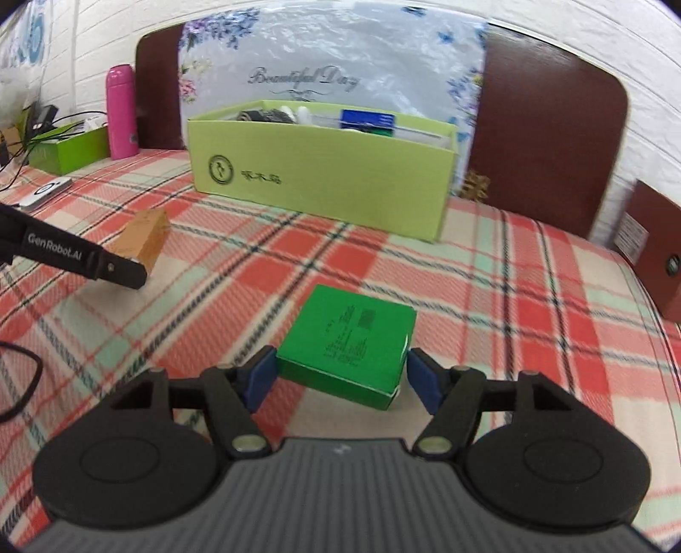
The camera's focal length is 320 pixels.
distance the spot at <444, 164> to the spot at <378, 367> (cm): 17.5
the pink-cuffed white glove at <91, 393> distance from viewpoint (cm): not in the image
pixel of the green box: <349, 336>
